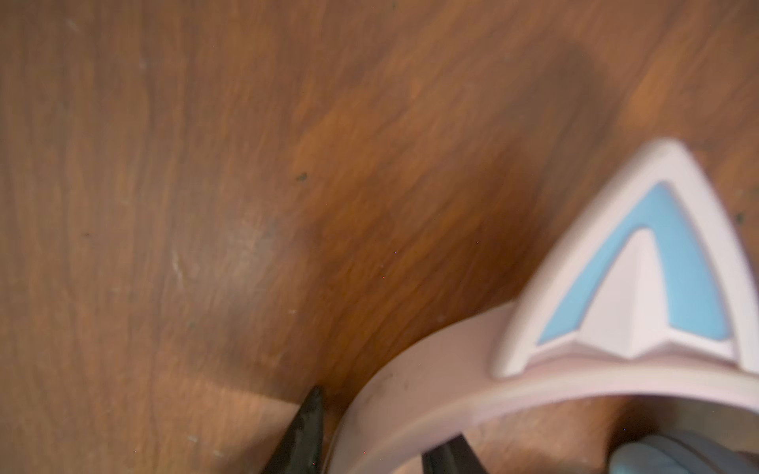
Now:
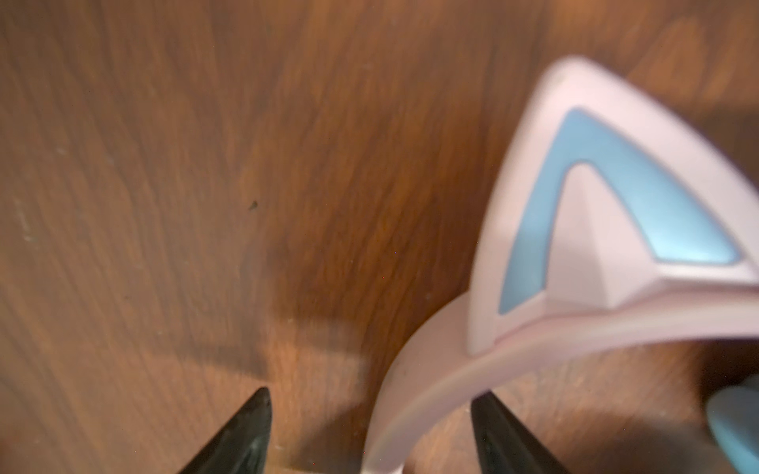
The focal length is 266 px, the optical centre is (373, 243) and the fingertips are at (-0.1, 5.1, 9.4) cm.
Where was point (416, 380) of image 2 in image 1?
[421, 395]
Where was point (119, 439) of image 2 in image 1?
out of view
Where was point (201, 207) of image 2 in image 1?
[236, 157]
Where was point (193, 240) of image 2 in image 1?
[210, 191]
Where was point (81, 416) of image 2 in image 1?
out of view
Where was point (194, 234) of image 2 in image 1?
[213, 185]
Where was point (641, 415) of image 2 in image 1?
[569, 460]
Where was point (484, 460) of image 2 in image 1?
out of view
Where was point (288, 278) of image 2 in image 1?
[308, 265]
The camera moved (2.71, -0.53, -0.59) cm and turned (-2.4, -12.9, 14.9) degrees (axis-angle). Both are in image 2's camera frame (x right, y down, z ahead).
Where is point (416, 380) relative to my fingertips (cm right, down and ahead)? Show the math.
Same point in image 1: (421, 395)
Lens distortion: small
Without the rotation = (421, 395) rotated by (2.4, 12.9, -14.9) degrees = (524, 367)
Disparity in x = 524 − 416 = 108 px
Pixels from centre = 524 − 373 = 151 px
Depth = (focal length × move right − pixels from centre × move ahead) / disparity = (266 × 2.71 − 151 × (-0.59)) / 108 = (720.86 − (-89.09)) / 108 = 809.95 / 108 = 7.5 cm
Right of the camera ≈ 1.2 cm
Down from the camera ≈ 3.6 cm
Offset = (right, down, depth) − fingertips = (1.2, 3.6, 7.5) − (-0.1, 5.1, 9.4) = (1.3, -1.5, -1.9) cm
Between the fingers? no
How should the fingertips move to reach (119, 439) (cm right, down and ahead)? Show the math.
Same point in image 1: out of view, so can't triangulate
Depth ≈ 12.0 cm
Right of the camera ≈ -11.5 cm
Down from the camera ≈ 8.3 cm
Offset = (right, down, depth) − fingertips = (-11.5, 8.3, 12.0) − (-0.1, 5.1, 9.4) = (-11.4, 3.2, 2.6) cm
Between the fingers? no
